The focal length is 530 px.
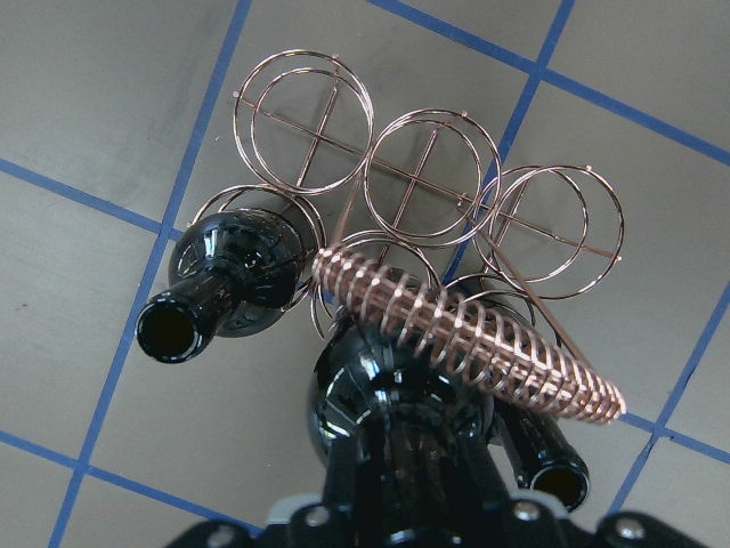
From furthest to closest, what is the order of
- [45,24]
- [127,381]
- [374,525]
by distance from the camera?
[127,381]
[45,24]
[374,525]

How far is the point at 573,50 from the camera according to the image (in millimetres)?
423

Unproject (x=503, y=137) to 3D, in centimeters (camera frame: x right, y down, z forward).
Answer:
(10.9, -11.0, 43.5)

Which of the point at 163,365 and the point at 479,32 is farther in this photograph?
the point at 163,365

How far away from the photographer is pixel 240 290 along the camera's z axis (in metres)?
0.262

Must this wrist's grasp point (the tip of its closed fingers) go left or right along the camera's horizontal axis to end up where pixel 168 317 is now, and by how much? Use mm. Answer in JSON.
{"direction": "left", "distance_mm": 89}

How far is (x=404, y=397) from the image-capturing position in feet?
0.579

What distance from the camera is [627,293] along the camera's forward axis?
46.0 cm

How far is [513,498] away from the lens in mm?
121

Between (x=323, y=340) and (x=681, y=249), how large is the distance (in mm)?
320

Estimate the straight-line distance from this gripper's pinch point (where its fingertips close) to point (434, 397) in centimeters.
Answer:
2.7

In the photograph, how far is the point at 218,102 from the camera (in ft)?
1.410

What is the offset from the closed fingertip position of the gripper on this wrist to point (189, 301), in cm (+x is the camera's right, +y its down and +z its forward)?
(-8.2, -4.8, 4.7)

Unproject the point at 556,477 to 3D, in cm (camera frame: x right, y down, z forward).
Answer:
(7.6, 8.6, 21.9)

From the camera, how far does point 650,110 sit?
431 mm

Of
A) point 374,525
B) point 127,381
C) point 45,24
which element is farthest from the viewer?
point 127,381

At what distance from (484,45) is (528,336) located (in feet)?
1.131

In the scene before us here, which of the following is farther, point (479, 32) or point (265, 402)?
point (265, 402)

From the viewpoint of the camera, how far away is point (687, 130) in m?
0.434

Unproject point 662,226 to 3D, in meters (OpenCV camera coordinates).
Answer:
(0.248, -0.038, 0.449)

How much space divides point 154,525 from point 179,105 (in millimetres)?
388

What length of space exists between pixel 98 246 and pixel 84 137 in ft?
0.297

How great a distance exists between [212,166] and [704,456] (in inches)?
20.36

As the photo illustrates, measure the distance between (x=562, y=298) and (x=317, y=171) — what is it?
23.0 cm

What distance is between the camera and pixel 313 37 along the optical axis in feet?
1.379

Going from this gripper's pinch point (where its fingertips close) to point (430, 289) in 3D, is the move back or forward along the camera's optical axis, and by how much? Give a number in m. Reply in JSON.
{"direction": "back", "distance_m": 0.020}

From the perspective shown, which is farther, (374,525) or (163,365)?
(163,365)
